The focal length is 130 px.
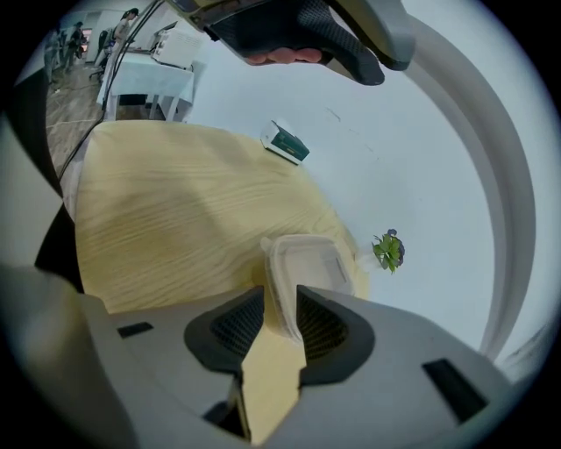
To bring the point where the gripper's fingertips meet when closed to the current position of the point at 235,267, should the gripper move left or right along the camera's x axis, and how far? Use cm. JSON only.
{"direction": "left", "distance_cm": 4.6}

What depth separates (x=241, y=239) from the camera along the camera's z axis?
0.168m

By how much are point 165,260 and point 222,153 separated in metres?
0.224

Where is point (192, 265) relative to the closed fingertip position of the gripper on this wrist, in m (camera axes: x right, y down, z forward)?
(-0.081, -0.011, 0.007)

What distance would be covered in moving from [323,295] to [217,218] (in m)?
0.146

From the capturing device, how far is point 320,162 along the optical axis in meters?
0.495

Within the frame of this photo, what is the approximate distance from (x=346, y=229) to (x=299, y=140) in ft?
1.242

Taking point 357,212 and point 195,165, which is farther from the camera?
point 357,212

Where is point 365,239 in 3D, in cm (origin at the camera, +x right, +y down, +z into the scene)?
(35.0, 7.2, 49.0)

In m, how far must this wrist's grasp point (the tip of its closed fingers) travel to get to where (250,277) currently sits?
0.052

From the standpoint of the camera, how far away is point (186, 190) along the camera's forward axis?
0.148 meters

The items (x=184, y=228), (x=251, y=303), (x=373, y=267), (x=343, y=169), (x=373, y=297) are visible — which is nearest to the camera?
(x=251, y=303)

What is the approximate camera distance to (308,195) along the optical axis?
0.394 meters

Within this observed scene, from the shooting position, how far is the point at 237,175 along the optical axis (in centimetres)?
22.9

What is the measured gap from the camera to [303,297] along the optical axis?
0.310 ft

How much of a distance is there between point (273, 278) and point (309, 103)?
2.097ft

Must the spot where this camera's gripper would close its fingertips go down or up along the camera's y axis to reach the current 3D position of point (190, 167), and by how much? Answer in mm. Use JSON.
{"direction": "up", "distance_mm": 137}

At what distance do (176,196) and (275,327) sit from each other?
0.190 metres

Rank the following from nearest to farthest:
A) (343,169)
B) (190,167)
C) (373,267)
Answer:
(190,167) < (373,267) < (343,169)

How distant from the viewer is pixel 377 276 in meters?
0.505

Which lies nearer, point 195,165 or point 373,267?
point 195,165

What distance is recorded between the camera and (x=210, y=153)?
0.705 ft

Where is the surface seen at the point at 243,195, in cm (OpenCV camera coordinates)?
(-6.3, -4.6, 21.4)

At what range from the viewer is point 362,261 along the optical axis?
1.139ft

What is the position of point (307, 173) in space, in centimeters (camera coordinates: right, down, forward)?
(10.7, -20.3, 51.9)

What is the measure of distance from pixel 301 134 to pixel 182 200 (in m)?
0.533

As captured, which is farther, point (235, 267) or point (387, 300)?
point (387, 300)
